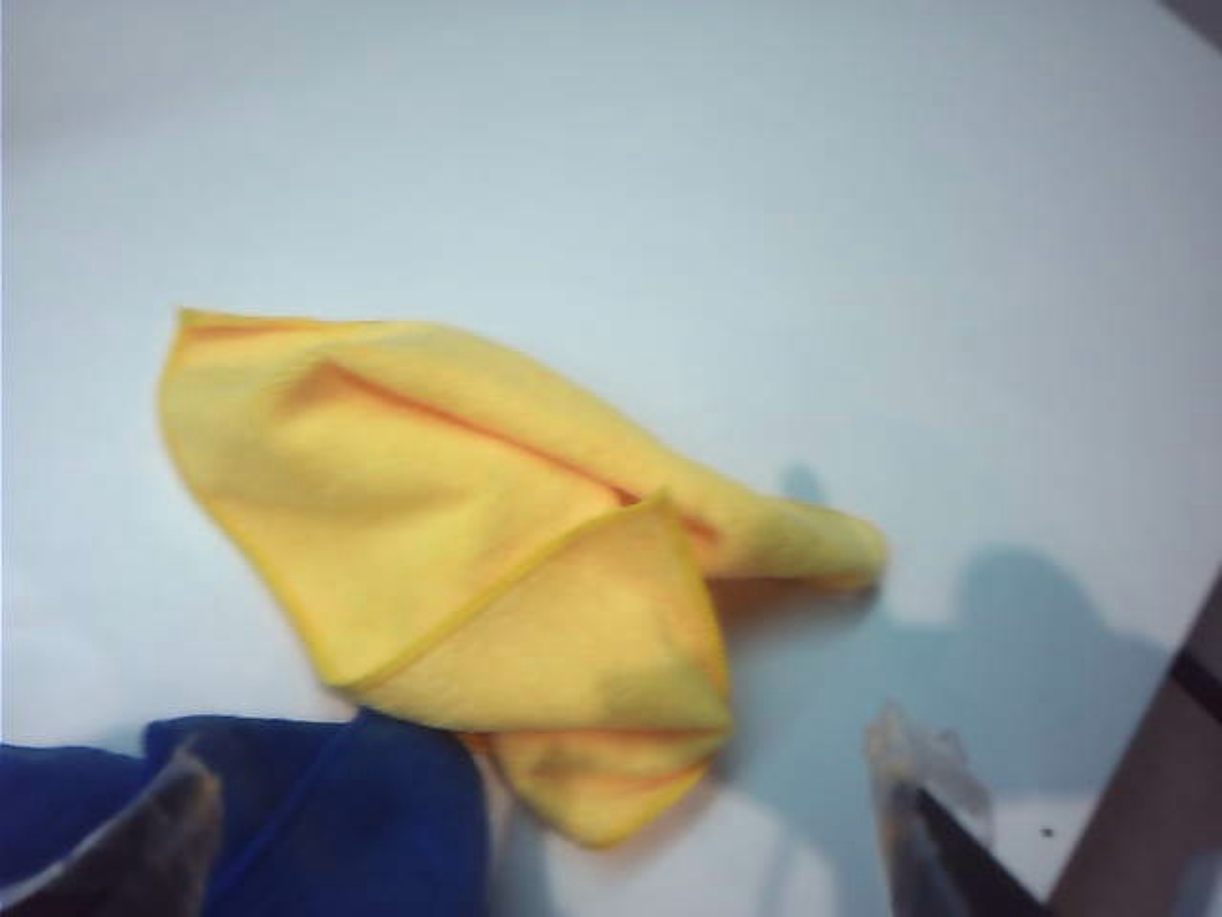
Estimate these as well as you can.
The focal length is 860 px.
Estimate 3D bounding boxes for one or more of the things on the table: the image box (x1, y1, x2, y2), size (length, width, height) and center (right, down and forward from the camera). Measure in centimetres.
1. yellow cloth: [160, 311, 884, 846]; [25.7, 13.1, 5.7]; [-3.2, 3.2, 27.7] cm

